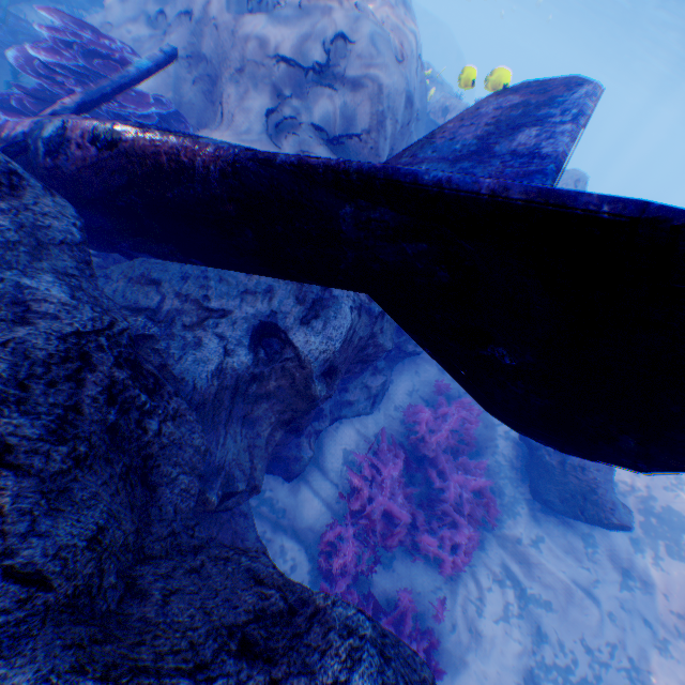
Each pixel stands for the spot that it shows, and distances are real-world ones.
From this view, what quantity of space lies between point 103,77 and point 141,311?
14.1 ft

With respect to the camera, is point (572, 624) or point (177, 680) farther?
point (572, 624)

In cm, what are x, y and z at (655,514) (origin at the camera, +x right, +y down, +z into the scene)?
(702, 385, 768)

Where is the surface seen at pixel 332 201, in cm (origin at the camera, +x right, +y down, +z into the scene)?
(-5, -71, 172)

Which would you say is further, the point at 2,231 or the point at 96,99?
the point at 96,99

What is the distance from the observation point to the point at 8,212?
239 cm

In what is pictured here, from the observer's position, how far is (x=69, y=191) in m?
3.15

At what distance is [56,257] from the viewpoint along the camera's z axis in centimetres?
253

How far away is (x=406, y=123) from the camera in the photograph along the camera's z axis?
6336mm

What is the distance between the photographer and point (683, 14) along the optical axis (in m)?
23.1

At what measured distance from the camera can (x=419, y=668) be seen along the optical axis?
233 centimetres

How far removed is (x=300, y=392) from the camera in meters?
4.16

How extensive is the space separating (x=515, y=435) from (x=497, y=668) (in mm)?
4373

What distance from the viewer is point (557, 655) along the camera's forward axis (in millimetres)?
6047

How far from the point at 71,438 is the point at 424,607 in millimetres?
6381

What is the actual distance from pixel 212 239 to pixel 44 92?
5.39m

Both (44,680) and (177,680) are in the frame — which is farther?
(177,680)

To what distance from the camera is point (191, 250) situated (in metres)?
2.86

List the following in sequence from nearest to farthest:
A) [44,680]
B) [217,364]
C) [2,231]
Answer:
[44,680] → [2,231] → [217,364]

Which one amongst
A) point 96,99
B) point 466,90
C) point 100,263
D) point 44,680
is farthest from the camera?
point 466,90

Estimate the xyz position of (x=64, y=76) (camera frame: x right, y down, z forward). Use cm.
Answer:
(-403, -386, 496)

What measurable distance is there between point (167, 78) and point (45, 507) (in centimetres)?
782

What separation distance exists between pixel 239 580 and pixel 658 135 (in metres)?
109
